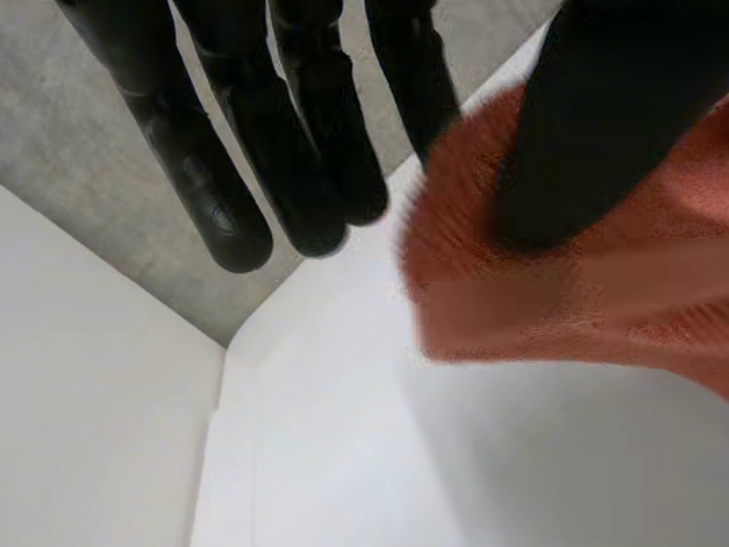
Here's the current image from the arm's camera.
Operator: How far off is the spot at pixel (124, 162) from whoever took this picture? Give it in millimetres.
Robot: 620 mm
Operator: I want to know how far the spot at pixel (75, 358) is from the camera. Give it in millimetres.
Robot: 480 mm
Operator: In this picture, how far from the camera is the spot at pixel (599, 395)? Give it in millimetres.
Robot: 227 mm
